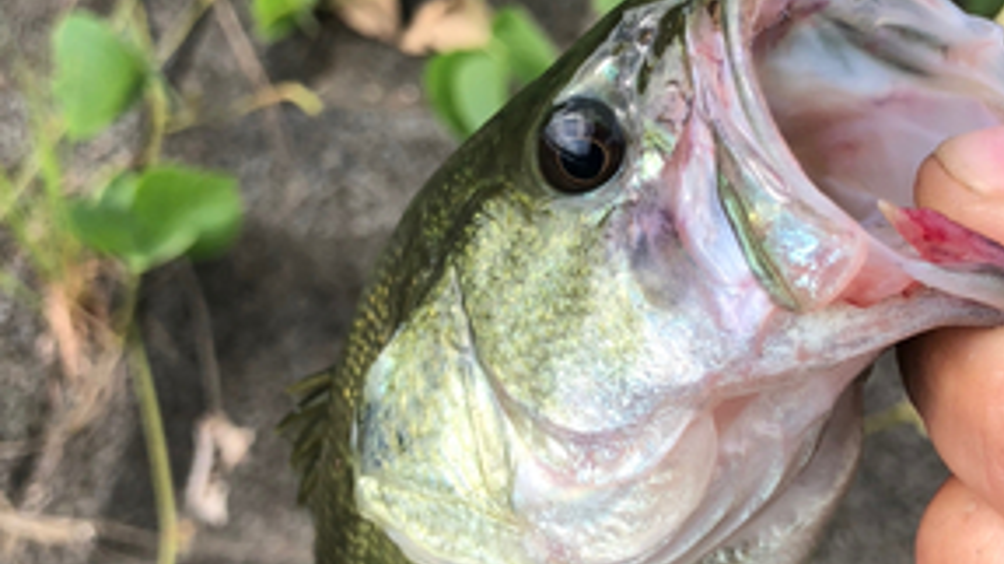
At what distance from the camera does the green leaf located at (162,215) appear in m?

0.340 m.

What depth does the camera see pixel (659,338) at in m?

0.178 m.

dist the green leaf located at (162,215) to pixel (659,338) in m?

0.194 m.

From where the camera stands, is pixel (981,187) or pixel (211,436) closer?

Pixel (981,187).

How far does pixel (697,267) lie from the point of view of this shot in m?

0.174 m.

